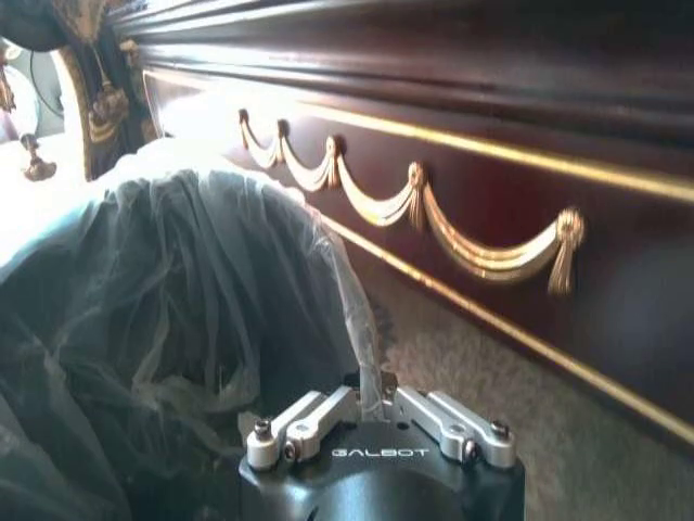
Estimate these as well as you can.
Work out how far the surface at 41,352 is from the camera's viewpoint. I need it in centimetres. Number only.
18.4
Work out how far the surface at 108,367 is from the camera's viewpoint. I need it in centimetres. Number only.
20.2
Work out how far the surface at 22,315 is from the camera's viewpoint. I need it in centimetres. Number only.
18.0
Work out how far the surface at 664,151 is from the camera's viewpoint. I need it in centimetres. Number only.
16.1
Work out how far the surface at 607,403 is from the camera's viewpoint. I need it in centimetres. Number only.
21.3
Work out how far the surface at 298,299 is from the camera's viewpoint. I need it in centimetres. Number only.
21.5
